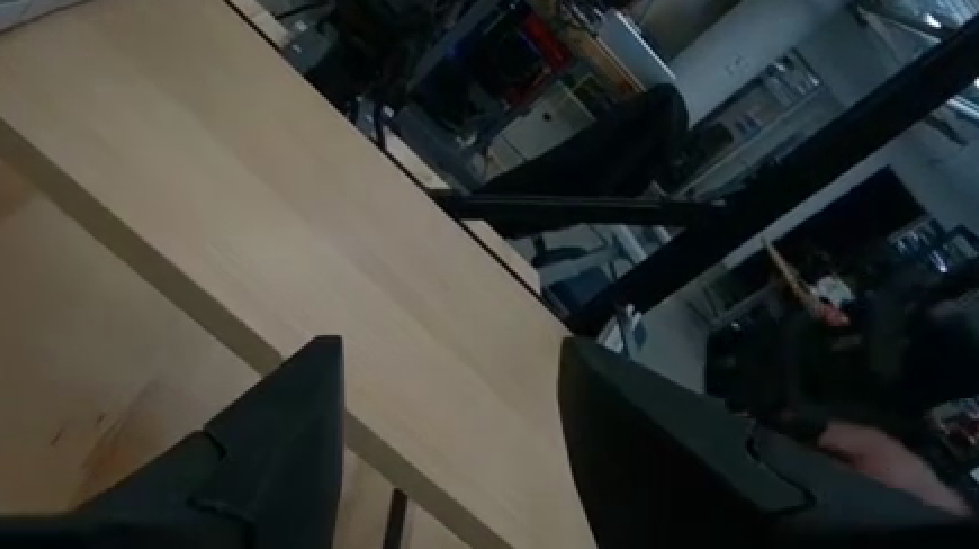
Right now, the plank located at column 219, row 232 is 15 cm from the gripper tips.
